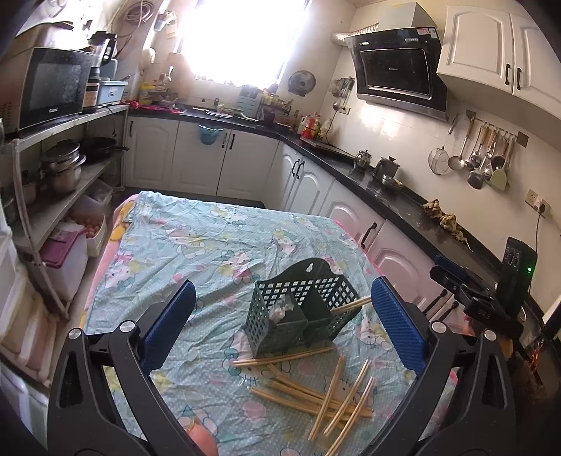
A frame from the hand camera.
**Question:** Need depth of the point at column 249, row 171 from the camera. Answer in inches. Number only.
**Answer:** 69.1

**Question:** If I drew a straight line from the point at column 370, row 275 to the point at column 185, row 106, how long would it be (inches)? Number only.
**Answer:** 76.0

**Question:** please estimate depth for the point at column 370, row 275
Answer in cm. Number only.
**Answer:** 60.9

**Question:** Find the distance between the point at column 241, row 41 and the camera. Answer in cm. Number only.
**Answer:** 156.2

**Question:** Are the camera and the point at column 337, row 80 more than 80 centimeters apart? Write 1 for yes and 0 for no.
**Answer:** 1

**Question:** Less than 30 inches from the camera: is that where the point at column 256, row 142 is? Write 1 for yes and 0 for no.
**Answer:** 0

